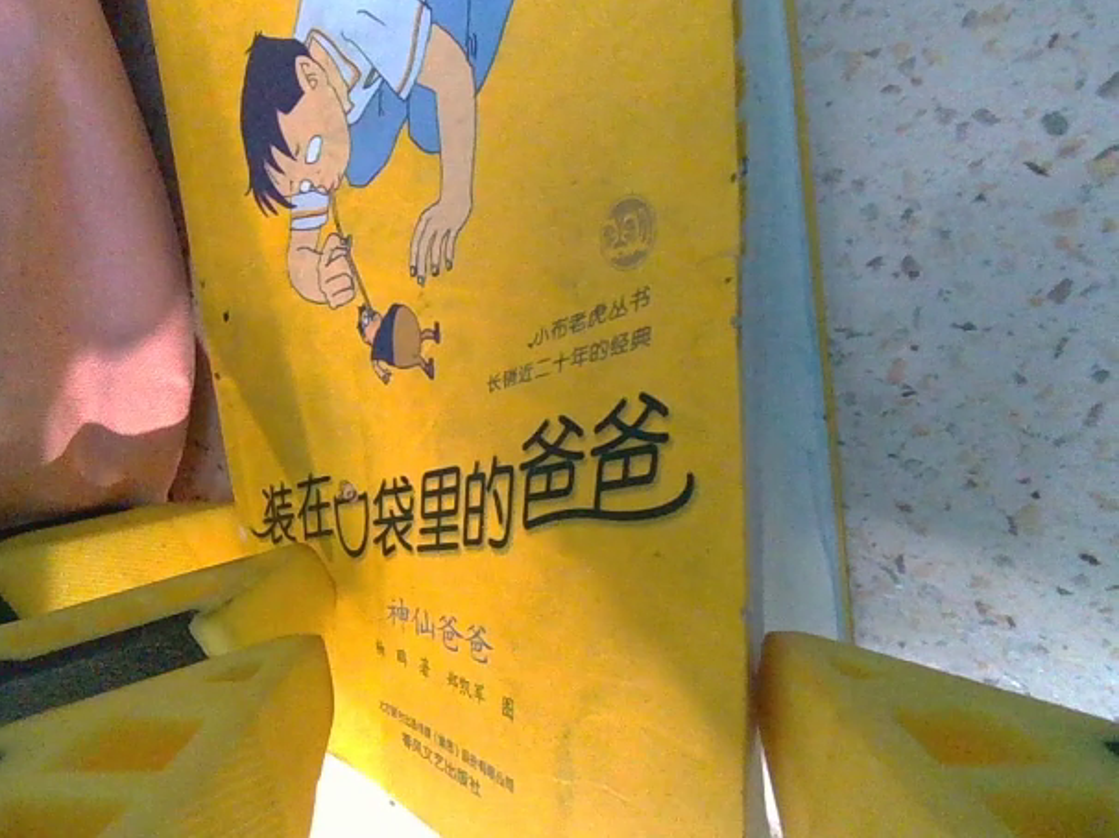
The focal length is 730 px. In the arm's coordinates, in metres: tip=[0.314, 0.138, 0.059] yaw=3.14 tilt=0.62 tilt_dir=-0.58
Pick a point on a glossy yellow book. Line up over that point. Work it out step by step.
Glossy yellow book: pixel (460, 163)
Spot straight below the gripper: (599, 621)
Error right in the image ≈ -0.030 m
Error up in the image ≈ 0.071 m
Image right, in the arm's axes = (cos(yaw), sin(yaw)) = (cos(3.14), sin(3.14)) = (-1.000, 0.002)
Image up, in the arm's axes = (-sin(yaw), cos(yaw)) = (-0.002, -1.000)
Move = error right · image right + error up · image up = -0.030 · (-1.000, 0.002) + 0.071 · (-0.002, -1.000) = (0.030, -0.071) m
Goal = tip + move = (0.314, 0.138) + (0.030, -0.071) = (0.344, 0.067) m
Length of the move = √(0.030² + (-0.071)²) = 0.077 m
Already lined up (within 0.02 m)? 0.077 ≥ 0.02, so no
